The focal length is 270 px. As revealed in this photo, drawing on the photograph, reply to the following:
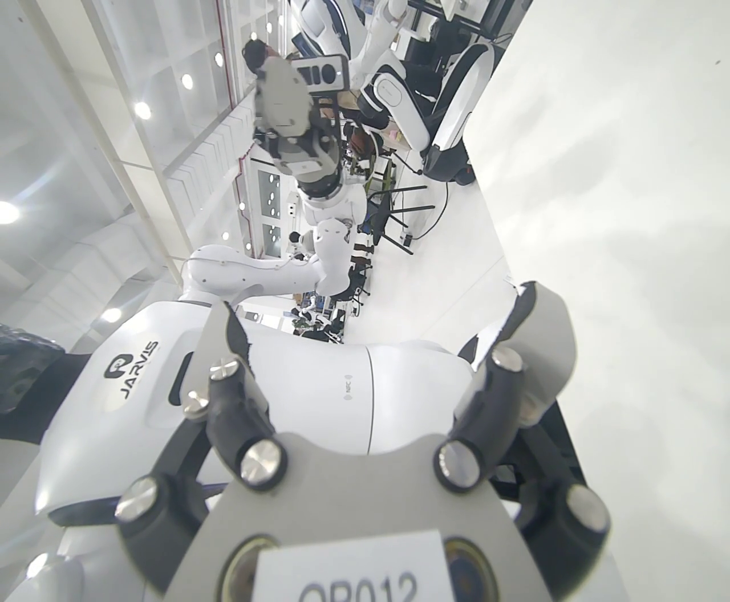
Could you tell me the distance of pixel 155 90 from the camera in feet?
12.432

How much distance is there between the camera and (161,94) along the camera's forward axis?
12.843ft

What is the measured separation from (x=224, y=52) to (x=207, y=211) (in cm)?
297.8

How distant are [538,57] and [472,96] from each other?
4.055 ft

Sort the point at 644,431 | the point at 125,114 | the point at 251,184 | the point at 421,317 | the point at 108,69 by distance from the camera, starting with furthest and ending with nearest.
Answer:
the point at 251,184 → the point at 125,114 → the point at 108,69 → the point at 421,317 → the point at 644,431

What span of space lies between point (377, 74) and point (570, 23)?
1.407 meters

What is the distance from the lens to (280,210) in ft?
19.729

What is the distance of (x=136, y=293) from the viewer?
4830 mm

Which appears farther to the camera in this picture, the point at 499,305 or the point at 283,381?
the point at 499,305

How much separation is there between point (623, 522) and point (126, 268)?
19.806 feet

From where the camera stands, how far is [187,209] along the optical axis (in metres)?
4.816

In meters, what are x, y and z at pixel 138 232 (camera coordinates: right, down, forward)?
(-3.954, -0.964, 4.352)

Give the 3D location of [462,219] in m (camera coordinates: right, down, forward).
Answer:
(0.682, -0.500, 1.848)

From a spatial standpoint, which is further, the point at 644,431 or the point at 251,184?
the point at 251,184

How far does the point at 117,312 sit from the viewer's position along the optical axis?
4.537 metres

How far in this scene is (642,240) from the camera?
0.599 ft

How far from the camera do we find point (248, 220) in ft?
20.156

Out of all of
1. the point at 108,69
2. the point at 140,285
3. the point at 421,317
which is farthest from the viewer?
the point at 140,285

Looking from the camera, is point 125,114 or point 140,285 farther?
point 140,285

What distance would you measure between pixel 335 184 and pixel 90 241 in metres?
5.270

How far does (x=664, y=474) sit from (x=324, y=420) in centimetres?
32.7

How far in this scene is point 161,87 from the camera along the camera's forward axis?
387.4 cm

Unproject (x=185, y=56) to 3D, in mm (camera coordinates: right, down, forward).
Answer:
(-2912, -3692, 4014)
